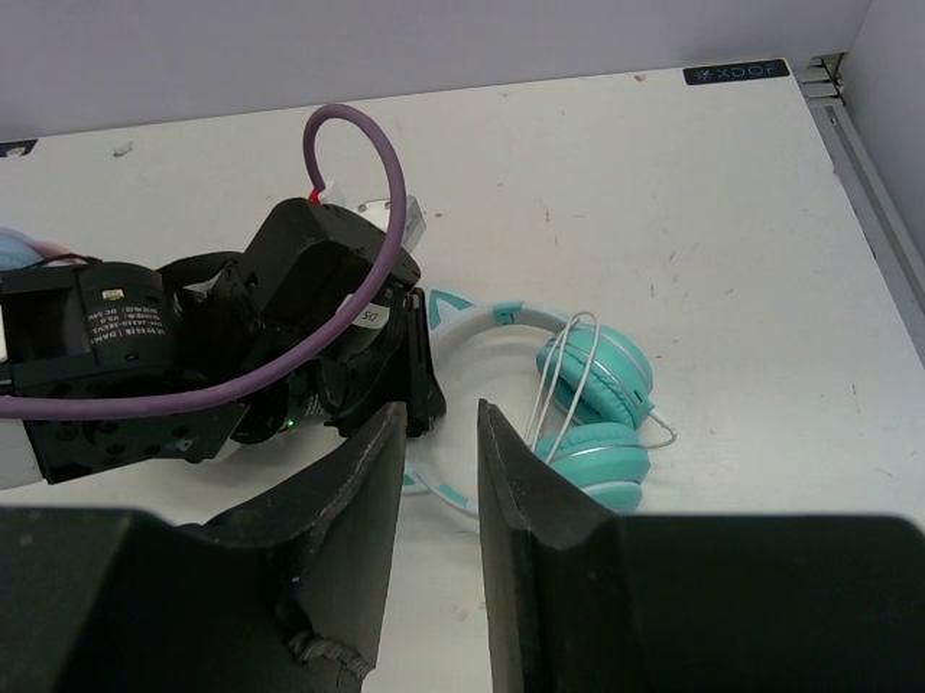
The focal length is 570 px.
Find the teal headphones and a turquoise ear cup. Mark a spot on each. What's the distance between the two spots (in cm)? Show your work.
Teal headphones: pixel (596, 374), depth ≈ 38.1 cm
Turquoise ear cup: pixel (601, 458), depth ≈ 35.0 cm
Gap in the image plane ≈ 5.1 cm
Depth gap = 38.1 − 35.0 = 3.1 cm
Distance = √(gap in the image plane² + depth gap²) = √(5.1² + 3.1²) = 6.0 cm
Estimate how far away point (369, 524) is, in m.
0.098
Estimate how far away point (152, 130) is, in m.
0.758
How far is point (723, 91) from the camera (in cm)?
62.6
